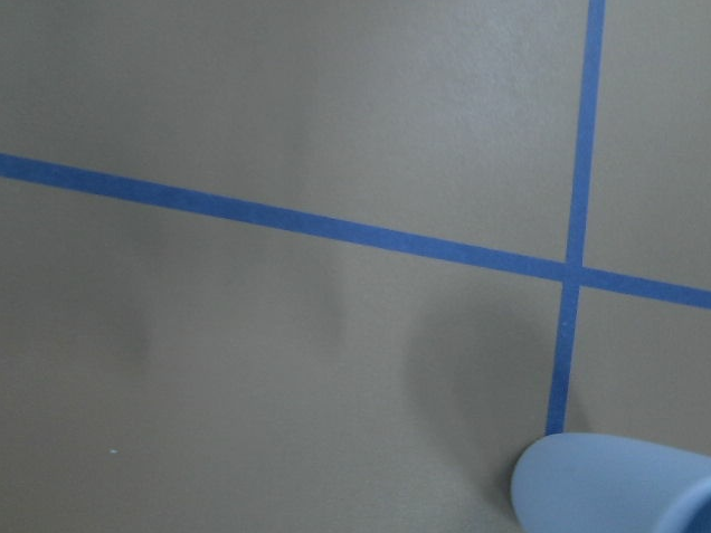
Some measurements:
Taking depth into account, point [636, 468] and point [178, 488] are 18.7 centimeters apart.
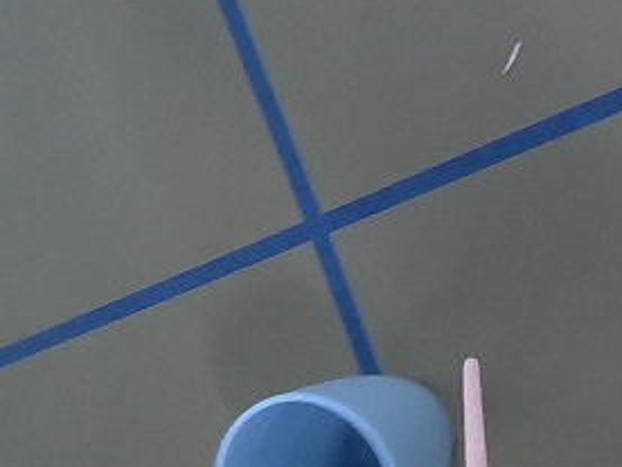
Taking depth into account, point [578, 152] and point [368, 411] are 15.3 centimeters apart.
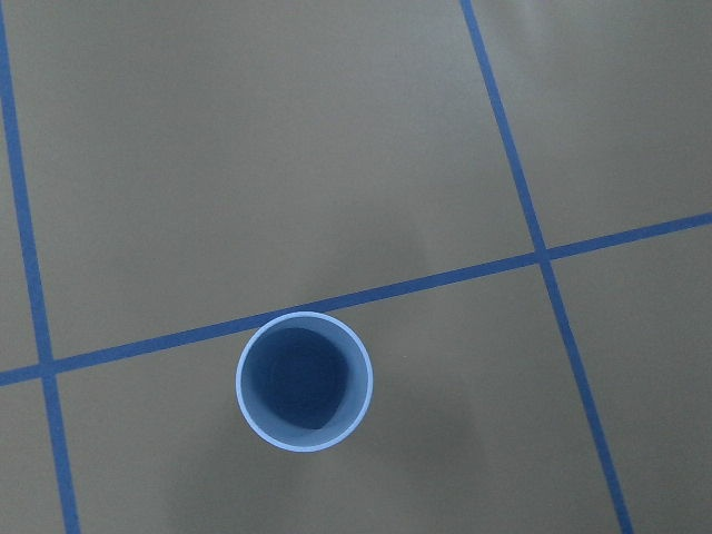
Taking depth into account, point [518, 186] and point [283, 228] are 20.7 centimeters apart.
